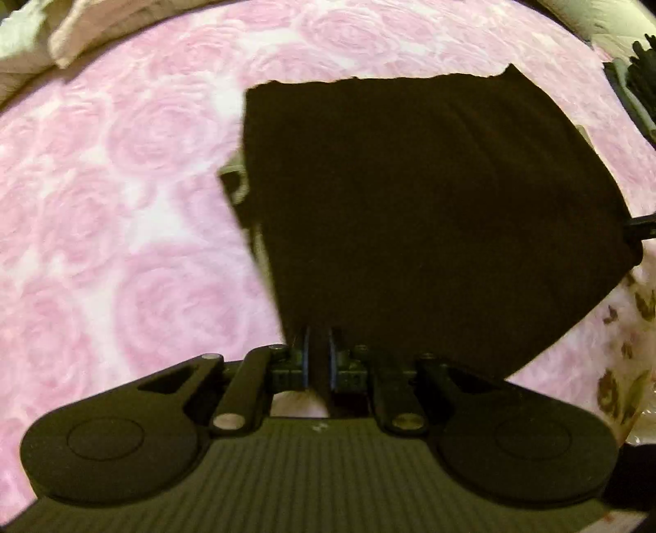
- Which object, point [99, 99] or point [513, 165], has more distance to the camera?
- Point [99, 99]
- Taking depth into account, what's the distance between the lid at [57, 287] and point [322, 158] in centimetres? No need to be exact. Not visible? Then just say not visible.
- not visible
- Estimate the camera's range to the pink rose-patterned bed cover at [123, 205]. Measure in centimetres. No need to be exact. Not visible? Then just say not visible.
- 22 cm
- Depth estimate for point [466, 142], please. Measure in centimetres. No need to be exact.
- 23 cm
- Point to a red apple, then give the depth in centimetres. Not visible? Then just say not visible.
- not visible
